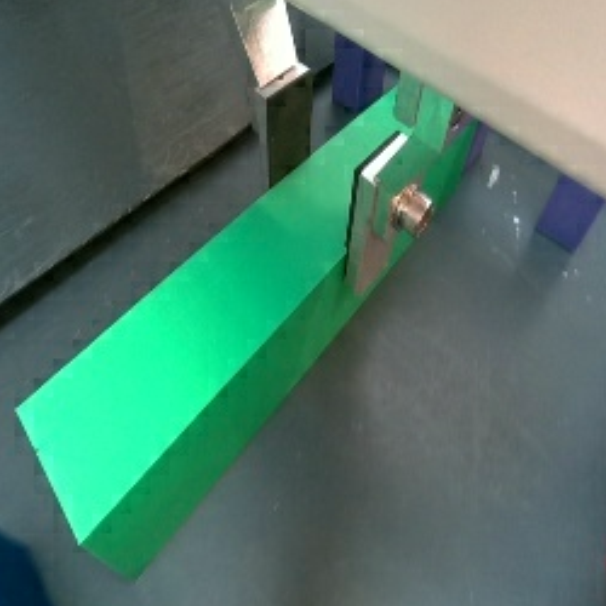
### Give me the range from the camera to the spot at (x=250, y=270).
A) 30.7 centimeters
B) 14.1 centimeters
B

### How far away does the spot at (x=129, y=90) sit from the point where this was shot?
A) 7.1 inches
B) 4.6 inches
A

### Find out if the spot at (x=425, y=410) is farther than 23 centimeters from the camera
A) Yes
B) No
B

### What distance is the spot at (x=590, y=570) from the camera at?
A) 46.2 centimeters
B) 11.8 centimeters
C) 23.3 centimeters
B

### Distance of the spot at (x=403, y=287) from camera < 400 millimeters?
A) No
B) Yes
B

